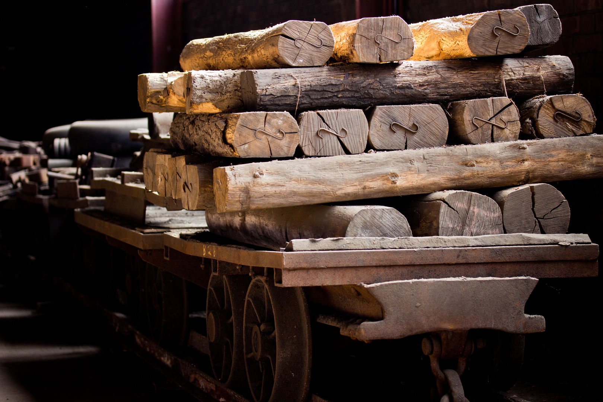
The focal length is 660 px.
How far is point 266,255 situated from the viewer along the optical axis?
11.1 feet

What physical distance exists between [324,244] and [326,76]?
110 centimetres

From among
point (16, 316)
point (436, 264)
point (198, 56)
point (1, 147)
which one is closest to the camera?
point (436, 264)

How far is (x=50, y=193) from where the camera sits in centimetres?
1012

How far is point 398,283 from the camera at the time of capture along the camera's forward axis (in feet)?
10.6

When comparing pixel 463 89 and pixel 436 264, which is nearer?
pixel 436 264

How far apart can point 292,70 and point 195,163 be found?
0.89 metres

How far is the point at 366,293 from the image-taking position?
324 cm

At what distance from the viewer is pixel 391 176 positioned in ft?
12.1

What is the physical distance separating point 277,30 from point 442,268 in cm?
162

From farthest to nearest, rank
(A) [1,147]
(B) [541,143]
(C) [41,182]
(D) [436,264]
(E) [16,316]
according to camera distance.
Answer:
(A) [1,147] → (C) [41,182] → (E) [16,316] → (B) [541,143] → (D) [436,264]

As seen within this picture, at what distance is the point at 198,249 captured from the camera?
4289 millimetres

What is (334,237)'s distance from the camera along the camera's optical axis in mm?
3314

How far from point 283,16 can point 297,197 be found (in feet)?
24.2

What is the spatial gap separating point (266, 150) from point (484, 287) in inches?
52.9

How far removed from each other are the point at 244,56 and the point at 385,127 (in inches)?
42.8

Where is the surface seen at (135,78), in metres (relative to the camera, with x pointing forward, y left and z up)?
(16.23, 4.07, 3.00)

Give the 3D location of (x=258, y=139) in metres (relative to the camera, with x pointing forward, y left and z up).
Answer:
(3.59, 0.23, 0.34)

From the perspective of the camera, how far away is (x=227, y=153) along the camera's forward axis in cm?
369

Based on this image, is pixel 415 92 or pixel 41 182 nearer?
pixel 415 92

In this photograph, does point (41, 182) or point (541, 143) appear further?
point (41, 182)

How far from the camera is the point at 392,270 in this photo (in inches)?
130

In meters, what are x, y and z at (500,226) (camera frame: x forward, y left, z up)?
(3.68, -1.11, -0.14)
